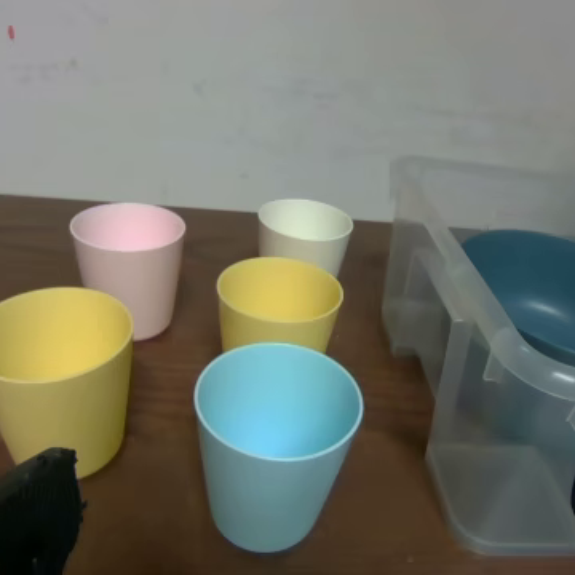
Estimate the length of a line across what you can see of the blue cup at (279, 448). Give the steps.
Physical size ≈ 6.1 cm
Edge pixels: (202, 448), (347, 448)
Size in pixels = 347 − 202 = 145 px
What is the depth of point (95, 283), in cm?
35.1
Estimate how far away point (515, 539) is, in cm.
26.5
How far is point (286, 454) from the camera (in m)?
0.290
